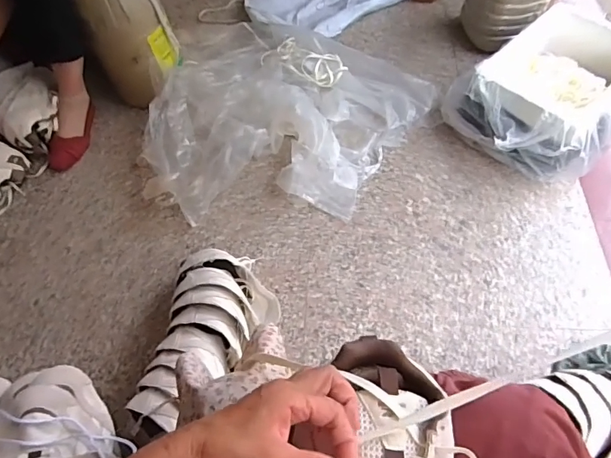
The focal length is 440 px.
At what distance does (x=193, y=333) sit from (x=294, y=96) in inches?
23.68

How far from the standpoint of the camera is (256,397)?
31.4 cm

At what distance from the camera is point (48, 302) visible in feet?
2.980

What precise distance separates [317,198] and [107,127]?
601 mm

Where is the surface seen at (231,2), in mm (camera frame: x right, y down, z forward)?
(-242, -745, 1449)

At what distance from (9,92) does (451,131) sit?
105.7 centimetres

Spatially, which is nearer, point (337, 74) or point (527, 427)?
point (527, 427)

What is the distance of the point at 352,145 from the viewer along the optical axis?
1.071 meters

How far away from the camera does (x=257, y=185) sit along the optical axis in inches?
41.19

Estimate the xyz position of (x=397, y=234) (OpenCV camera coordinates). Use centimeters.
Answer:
(19.8, 1.1, 95.4)

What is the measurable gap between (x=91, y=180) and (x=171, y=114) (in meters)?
0.253

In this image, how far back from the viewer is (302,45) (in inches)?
47.64

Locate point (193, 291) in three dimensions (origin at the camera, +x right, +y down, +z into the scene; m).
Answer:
(-0.196, 0.109, 0.773)

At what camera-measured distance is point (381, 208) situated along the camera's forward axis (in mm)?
990

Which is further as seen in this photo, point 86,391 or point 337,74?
point 337,74

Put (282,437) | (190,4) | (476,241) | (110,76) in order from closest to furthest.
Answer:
(282,437)
(476,241)
(110,76)
(190,4)

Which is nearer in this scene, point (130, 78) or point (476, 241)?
point (476, 241)

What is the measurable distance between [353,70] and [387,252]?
0.546 metres

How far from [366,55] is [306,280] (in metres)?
0.687

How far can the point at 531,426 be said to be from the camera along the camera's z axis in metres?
0.361

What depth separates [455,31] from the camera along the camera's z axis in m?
1.295

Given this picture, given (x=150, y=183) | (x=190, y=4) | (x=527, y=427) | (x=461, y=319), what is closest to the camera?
(x=527, y=427)

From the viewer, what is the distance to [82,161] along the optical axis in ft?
3.591
